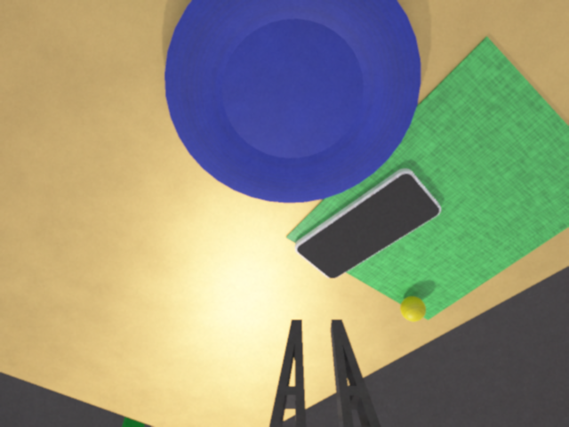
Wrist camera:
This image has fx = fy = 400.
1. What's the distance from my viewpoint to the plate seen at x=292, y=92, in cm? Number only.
34.5
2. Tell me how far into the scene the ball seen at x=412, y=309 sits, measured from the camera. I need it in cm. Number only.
49.2
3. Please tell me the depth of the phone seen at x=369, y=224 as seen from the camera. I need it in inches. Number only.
17.0
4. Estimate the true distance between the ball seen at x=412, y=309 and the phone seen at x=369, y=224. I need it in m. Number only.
0.140
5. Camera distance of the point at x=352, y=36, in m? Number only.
0.317
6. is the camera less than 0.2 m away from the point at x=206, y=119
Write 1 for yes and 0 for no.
0
